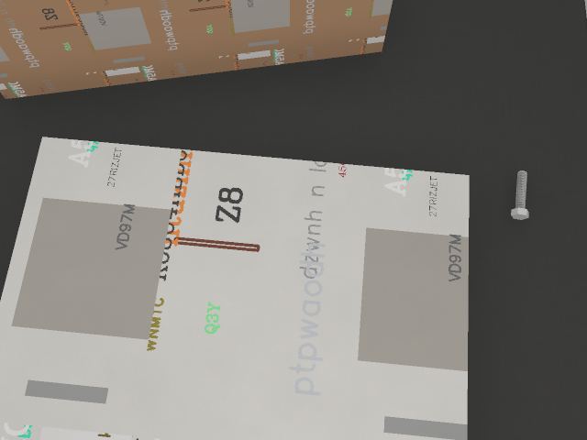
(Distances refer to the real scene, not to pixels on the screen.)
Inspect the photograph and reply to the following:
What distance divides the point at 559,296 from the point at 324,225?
0.122 metres

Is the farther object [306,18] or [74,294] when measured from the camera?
[306,18]

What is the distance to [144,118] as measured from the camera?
370 millimetres

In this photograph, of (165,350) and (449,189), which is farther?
(449,189)

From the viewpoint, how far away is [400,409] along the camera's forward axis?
299mm

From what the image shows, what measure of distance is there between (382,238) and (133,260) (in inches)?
4.74

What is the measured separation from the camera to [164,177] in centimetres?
33.8

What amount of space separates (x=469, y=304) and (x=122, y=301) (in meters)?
0.168

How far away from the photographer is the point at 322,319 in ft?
1.026

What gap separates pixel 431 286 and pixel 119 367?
0.487 ft

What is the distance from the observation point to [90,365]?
305 mm

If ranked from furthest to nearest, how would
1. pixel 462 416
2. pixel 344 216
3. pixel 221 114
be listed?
pixel 221 114 → pixel 344 216 → pixel 462 416

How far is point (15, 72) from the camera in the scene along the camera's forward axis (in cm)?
35.2

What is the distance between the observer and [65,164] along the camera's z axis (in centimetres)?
34.0

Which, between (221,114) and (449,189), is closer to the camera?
(449,189)

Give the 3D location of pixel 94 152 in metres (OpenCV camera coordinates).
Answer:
(-0.101, -0.034, 0.342)

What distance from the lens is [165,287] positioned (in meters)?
0.318

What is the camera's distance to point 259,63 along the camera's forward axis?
37.7cm

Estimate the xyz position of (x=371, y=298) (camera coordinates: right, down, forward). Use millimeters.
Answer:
(36, 37, 316)

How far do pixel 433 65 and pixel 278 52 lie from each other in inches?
3.48

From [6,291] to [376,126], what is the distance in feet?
0.674

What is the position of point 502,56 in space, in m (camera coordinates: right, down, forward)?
(0.119, -0.093, 0.384)

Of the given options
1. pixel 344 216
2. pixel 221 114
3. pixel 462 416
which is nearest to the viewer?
pixel 462 416
